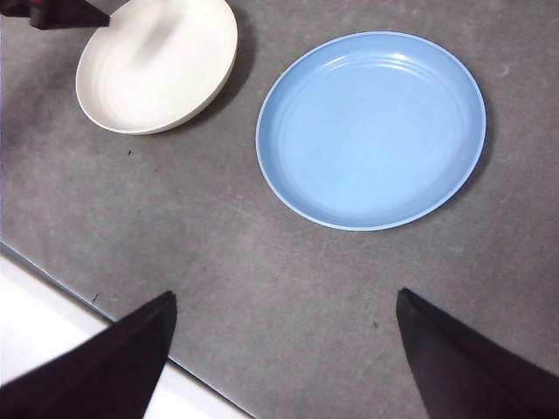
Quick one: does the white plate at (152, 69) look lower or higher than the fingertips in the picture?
higher
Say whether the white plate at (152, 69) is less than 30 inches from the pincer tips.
yes
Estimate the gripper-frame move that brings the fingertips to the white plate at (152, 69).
left 6.2 inches; up 2.2 inches; forward 15.3 inches
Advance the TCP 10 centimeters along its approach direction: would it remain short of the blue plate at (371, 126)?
yes
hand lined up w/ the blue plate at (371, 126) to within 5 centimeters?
no
